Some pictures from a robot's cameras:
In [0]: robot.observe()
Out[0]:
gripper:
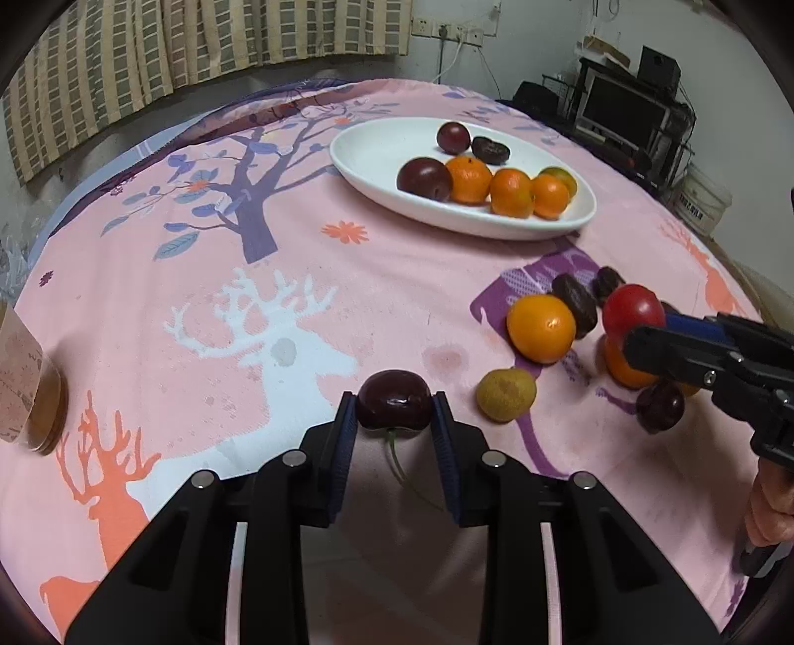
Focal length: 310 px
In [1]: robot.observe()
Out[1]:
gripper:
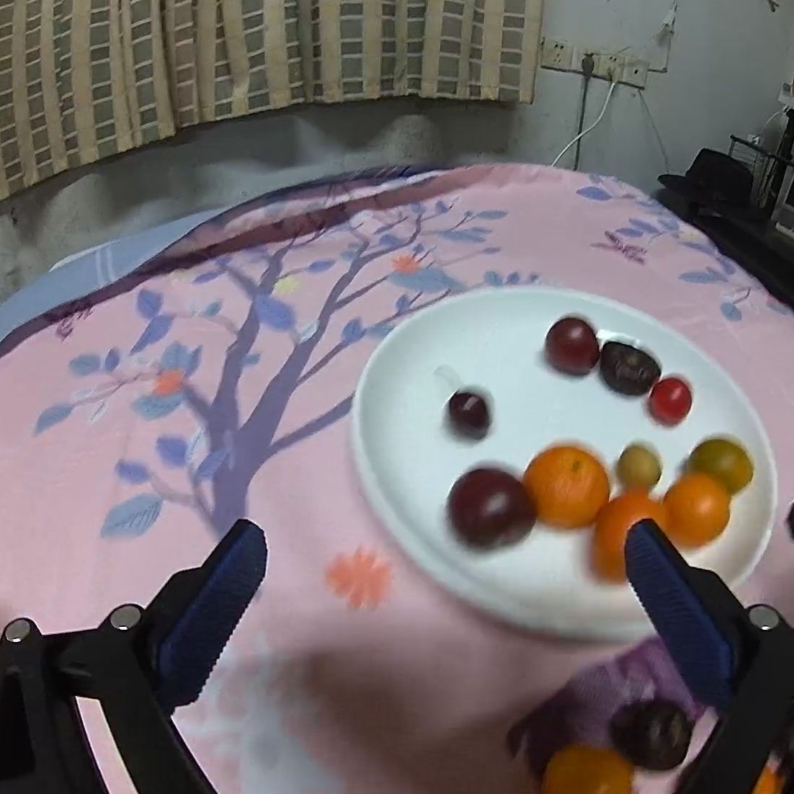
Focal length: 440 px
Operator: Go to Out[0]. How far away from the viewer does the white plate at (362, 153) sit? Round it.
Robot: 27 centimeters
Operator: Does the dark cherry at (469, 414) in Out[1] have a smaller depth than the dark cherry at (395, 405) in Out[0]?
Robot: no
